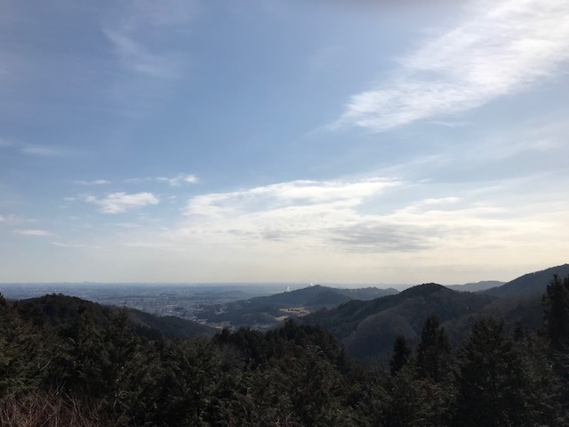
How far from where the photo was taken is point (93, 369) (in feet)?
56.1

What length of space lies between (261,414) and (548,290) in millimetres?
32796

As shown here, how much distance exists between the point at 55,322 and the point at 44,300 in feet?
24.5

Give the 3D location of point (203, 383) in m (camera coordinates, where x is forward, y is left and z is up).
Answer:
(15.98, 3.05, -6.37)

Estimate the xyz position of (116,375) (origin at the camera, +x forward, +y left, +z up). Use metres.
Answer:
(16.80, 6.60, -6.39)

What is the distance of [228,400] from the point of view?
15695mm

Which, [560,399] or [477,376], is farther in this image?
[560,399]

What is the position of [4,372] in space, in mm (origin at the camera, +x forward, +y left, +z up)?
(16672, 10922, -6199)

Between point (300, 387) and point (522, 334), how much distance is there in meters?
34.9

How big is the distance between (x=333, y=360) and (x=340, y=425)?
39.2m

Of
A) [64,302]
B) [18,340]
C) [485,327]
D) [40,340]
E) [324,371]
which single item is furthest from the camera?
[64,302]

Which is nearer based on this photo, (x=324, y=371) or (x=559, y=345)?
(x=324, y=371)

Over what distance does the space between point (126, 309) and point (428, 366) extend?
28143 millimetres

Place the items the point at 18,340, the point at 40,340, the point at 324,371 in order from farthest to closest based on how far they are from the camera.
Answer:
the point at 40,340, the point at 18,340, the point at 324,371

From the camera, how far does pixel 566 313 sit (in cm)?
3212

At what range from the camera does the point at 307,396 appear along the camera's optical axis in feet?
45.9

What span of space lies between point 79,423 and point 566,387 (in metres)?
20.6

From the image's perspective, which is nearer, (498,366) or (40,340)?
(498,366)

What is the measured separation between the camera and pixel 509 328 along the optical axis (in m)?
64.2

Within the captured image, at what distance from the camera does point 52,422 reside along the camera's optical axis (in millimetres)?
6555

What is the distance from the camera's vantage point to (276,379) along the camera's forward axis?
1519 centimetres

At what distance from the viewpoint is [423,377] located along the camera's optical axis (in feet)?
116

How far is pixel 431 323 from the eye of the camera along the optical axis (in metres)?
46.8
